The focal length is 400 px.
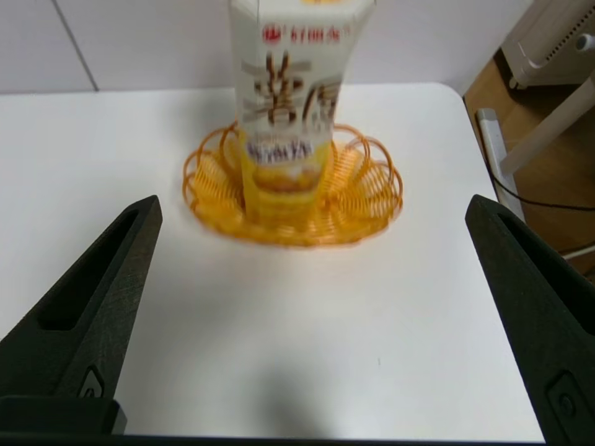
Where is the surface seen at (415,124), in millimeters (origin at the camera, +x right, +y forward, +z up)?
(129, 448, 108)

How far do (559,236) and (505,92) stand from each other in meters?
0.540

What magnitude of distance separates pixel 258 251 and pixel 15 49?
28.9 centimetres

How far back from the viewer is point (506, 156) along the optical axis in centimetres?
124.4

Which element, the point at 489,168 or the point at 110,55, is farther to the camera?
the point at 489,168

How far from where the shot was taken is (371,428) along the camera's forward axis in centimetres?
31.9

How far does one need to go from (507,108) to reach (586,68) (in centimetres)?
24.0

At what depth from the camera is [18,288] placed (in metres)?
0.326

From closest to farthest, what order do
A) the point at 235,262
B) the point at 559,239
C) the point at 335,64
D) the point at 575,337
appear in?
the point at 575,337 < the point at 335,64 < the point at 235,262 < the point at 559,239

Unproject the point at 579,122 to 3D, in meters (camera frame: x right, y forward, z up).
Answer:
(0.946, 1.393, 0.337)

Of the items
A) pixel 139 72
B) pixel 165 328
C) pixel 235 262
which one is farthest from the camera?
pixel 139 72

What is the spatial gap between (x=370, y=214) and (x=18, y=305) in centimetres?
30.9

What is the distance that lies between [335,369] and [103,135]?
0.314 metres

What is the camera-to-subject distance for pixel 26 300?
32.3cm

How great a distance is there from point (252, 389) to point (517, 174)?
48.55 inches

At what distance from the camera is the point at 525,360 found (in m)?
0.089

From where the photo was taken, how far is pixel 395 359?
1.131ft

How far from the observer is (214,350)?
0.326 meters

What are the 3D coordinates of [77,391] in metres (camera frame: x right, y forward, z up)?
(-0.038, 0.067, -0.029)

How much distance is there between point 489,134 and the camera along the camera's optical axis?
4.336 feet

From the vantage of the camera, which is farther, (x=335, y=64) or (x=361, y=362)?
(x=361, y=362)

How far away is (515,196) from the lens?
1.213 meters

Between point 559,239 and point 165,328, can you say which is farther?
point 559,239
